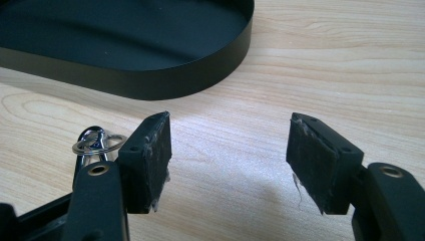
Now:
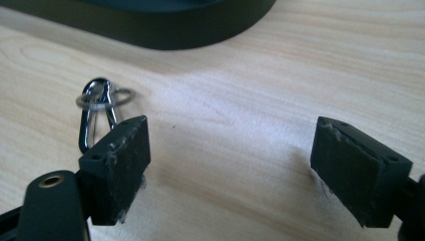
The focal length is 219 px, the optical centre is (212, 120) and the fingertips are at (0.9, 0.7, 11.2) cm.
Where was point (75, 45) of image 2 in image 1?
[73, 99]
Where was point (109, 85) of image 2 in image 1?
[103, 133]
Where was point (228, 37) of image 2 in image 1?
[206, 87]
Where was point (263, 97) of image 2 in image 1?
[238, 137]
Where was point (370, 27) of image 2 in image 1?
[323, 74]
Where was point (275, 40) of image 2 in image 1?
[246, 88]
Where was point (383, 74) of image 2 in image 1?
[337, 112]
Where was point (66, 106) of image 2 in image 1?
[62, 154]
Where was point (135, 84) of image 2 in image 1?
[126, 131]
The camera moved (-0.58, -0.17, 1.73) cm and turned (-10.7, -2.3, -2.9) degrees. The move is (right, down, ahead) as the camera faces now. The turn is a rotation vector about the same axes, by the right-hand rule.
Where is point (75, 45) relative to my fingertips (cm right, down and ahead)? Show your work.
Match in image 1: (73, 99)
Lens distortion: small
Without the rotation = (73, 99) rotated by (10.7, 2.3, 2.9) degrees = (82, 51)
Shift in x = 82 − 75 = 7 px, too small to triangulate
Depth by eye ≈ 14.8 cm
Right of the camera = (x − centre x) × depth ÷ focal length = (75 − 212) × 14.8 ÷ 219 = -9.3 cm
Down from the camera = (y − centre y) × depth ÷ focal length = (45 − 120) × 14.8 ÷ 219 = -5.1 cm
Offset = (right, down, depth) − fingertips = (-9.3, -5.1, 14.8) − (0.9, 0.7, 11.2) = (-10.2, -5.8, 3.6) cm
Between the fingers? no
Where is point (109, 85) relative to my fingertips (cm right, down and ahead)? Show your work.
Match in image 1: (103, 133)
Lens distortion: small
Without the rotation = (103, 133) rotated by (10.7, 2.3, 2.9) degrees = (113, 87)
Shift in x = 113 − 109 = 4 px, too small to triangulate
Depth by eye ≈ 12.4 cm
Right of the camera = (x − centre x) × depth ÷ focal length = (109 − 212) × 12.4 ÷ 219 = -5.8 cm
Down from the camera = (y − centre y) × depth ÷ focal length = (85 − 120) × 12.4 ÷ 219 = -2.0 cm
Offset = (right, down, depth) − fingertips = (-5.8, -2.0, 12.4) − (0.9, 0.7, 11.2) = (-6.7, -2.7, 1.2) cm
Between the fingers? no
